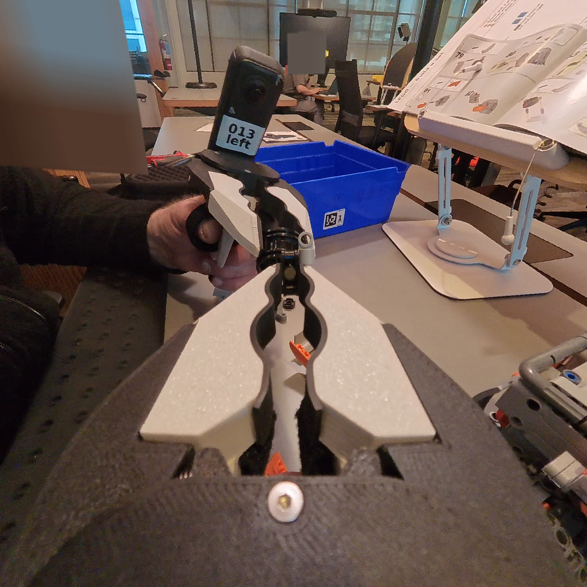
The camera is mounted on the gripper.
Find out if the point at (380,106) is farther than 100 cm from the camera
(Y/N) Y
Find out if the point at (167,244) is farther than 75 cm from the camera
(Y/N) N
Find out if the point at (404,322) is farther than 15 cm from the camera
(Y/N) Y
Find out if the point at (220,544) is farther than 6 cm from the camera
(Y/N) N
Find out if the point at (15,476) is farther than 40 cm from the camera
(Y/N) N
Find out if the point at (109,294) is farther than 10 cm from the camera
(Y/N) Y
